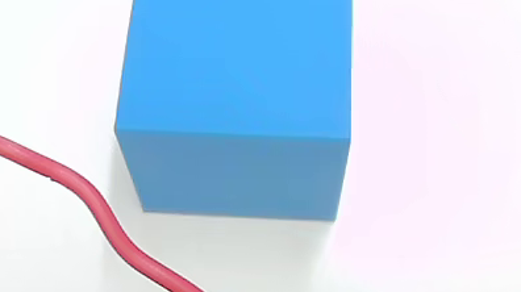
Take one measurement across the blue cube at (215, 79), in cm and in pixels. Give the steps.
Physical size ≈ 5.2 cm
Opposite edges: (123, 76), (350, 85)
Size in the image = √((350 - 123)² + (85 - 76)²) = 227 px
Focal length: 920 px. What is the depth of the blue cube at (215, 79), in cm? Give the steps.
Distance = focal length · physical size / size in the image = 920 · 5.2 / 227 = 21.1 cm
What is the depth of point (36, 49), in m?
0.269
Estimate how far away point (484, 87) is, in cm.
27.6
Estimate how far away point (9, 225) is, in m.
0.244
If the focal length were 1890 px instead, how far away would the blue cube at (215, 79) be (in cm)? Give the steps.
Distance = focal length · physical size / size in the image = 1890 · 5.2 / 227 = 43.3 cm
